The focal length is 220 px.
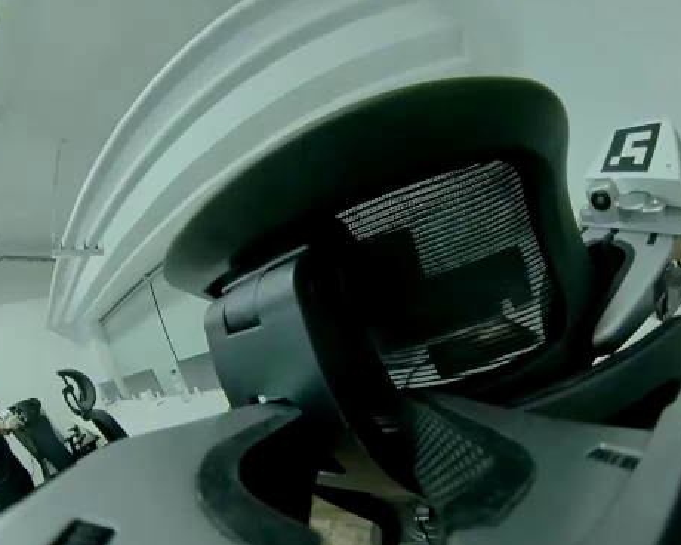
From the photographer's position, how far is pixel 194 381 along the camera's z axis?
1195mm

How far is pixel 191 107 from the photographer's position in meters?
0.726

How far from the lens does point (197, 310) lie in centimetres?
156.6

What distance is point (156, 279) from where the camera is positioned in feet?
5.538

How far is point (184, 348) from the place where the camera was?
1623mm
